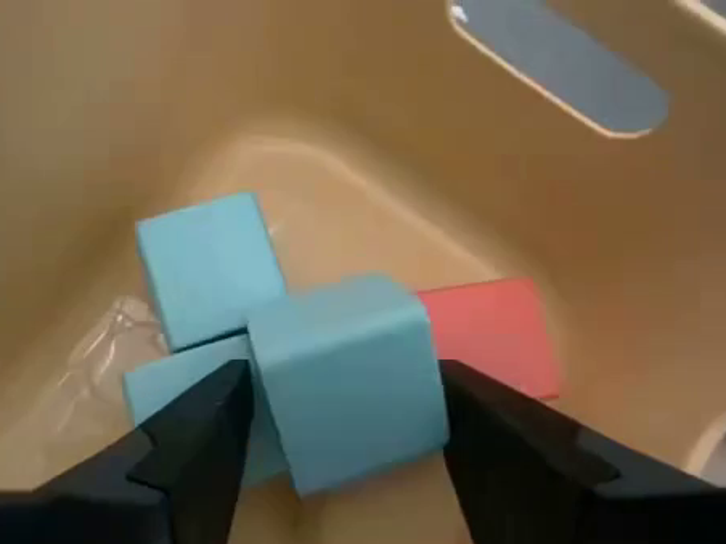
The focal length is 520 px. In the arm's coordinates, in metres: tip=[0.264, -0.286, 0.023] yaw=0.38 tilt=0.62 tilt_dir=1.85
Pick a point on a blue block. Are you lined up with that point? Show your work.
Blue block: at (346, 381)
Where the gripper would land if lowered vertically: (342, 380)
Offset right in the picture ≈ -0.003 m
Offset up in the picture ≈ -0.001 m
Picture right, in the arm's axes = (cos(yaw), sin(yaw)) = (cos(0.38), sin(0.38)) = (0.929, 0.371)
Picture up, in the arm's axes = (-sin(yaw), cos(yaw)) = (-0.371, 0.929)
Move = offset right × picture right + offset up × picture up = -0.003 × (0.929, 0.371) + (-0.001) × (-0.371, 0.929) = (-0.002, -0.002) m
Goal = tip + move = (0.264, -0.286) + (-0.002, -0.002) = (0.262, -0.288) m
Distance to move = √((-0.002)² + (-0.002)²) = 0.003 m
Lined up (within 0.02 m)? 0.003 < 0.02, so yes
